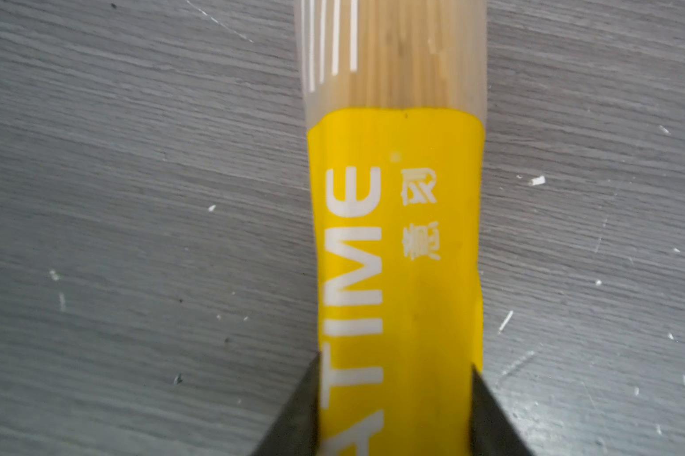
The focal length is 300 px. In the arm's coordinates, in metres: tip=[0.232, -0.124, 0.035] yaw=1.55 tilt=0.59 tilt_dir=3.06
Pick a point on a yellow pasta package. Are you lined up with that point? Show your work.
Yellow pasta package: pixel (395, 222)
Where the gripper would land: (385, 371)
Offset right in the image ≈ 0.001 m
Offset up in the image ≈ 0.044 m
Image right, in the arm's axes = (cos(yaw), sin(yaw)) = (cos(1.55), sin(1.55)) = (0.021, 1.000)
Image up, in the arm's axes = (-sin(yaw), cos(yaw)) = (-1.000, 0.021)
Move = offset right × image right + offset up × image up = 0.001 × (0.021, 1.000) + 0.044 × (-1.000, 0.021) = (-0.044, 0.002) m
Target = tip + move = (0.232, -0.124) + (-0.044, 0.002) = (0.188, -0.122) m
Length of the move = √((-0.044)² + 0.002²) = 0.044 m
Lined up (within 0.02 m)? 0.044 ≥ 0.02, so no
